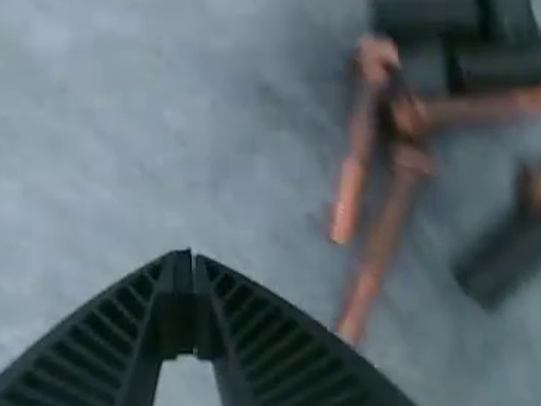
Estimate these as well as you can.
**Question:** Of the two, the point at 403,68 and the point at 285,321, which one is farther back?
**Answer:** The point at 403,68

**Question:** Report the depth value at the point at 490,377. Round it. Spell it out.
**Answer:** Ten inches

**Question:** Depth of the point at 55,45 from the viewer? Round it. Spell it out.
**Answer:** Ten inches

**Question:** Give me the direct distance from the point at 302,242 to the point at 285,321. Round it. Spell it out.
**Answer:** Five inches

